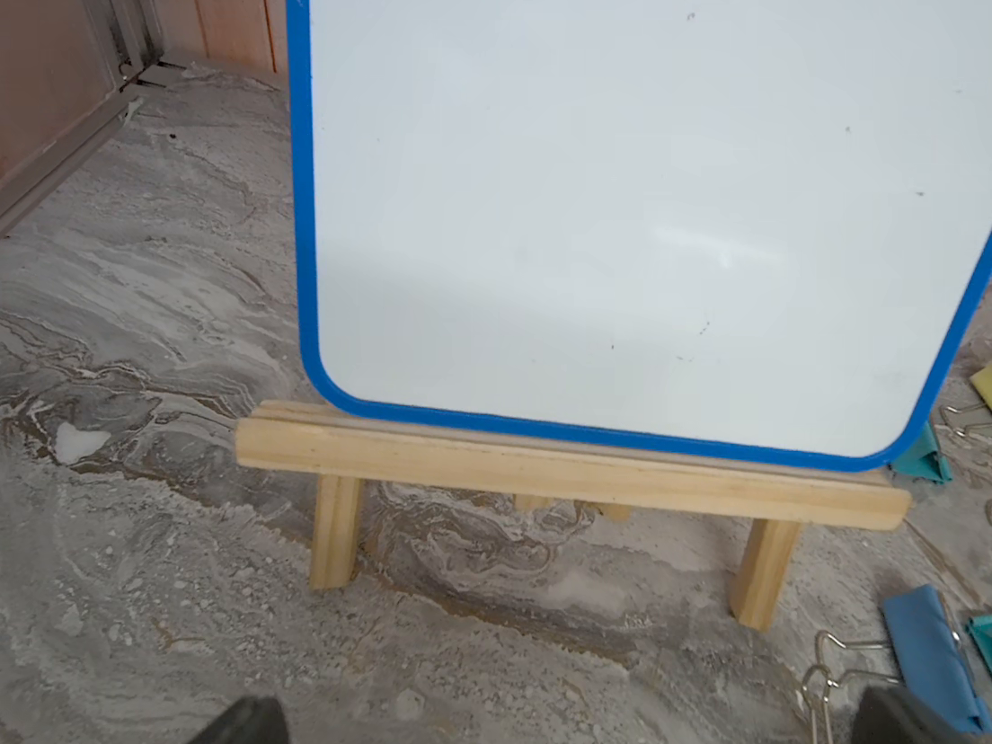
- If the wooden easel is the target, which direction of camera turn would worsen the aim, right or left?
(A) right
(B) left
- (A) right
- If the image is split into two equal columns numbered 0 and 1 from the left, which holds the wooden easel, column 0 or column 1?
(A) column 1
(B) column 0
- (B) column 0
